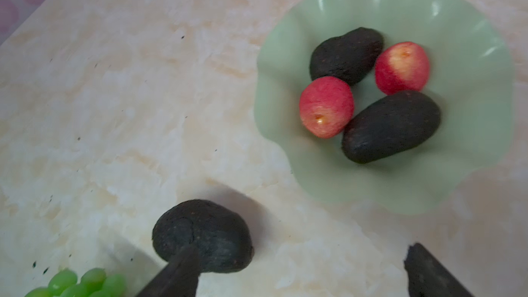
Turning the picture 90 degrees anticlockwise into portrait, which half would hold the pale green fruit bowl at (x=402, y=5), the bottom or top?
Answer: top
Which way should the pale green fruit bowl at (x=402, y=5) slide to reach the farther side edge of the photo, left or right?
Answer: left
